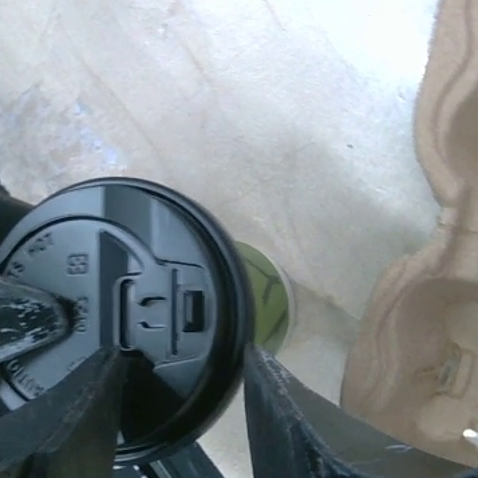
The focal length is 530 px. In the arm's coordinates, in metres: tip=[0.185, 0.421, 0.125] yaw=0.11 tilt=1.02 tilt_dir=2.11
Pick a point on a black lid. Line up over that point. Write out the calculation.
Black lid: pixel (146, 271)
Where the gripper would land: (181, 356)
Gap right in the picture: about -0.006 m
Gap up in the picture: about 0.025 m
Picture right, in the arm's axes = (cos(yaw), sin(yaw)) = (cos(0.11), sin(0.11)) = (0.994, 0.110)
Picture up, in the arm's axes = (-sin(yaw), cos(yaw)) = (-0.110, 0.994)
Move = gap right * picture right + gap up * picture up = -0.006 * (0.994, 0.110) + 0.025 * (-0.110, 0.994) = (-0.009, 0.024) m
New position = tip + move = (0.185, 0.421) + (-0.009, 0.024) = (0.176, 0.445) m
Distance to move = sqrt((-0.009)^2 + 0.024^2) = 0.026 m
Lined up before the move (within 0.02 m)? 0.026 >= 0.02, so no
